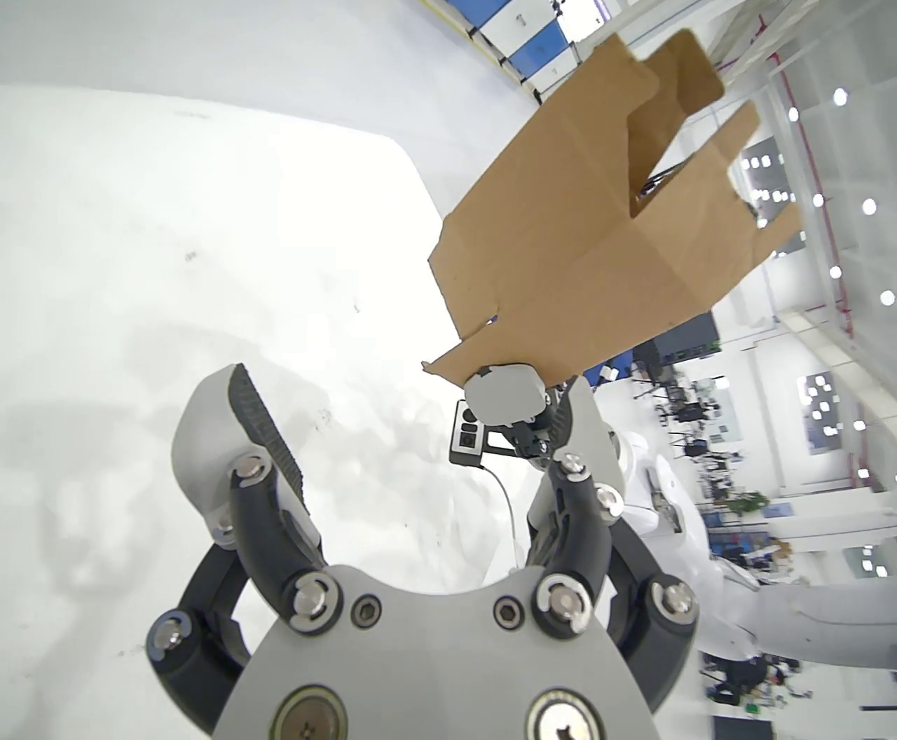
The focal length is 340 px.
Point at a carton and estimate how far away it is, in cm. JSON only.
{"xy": [595, 232], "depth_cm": 14.4}
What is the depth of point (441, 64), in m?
2.96
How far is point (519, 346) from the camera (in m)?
0.21
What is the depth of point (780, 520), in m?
5.66
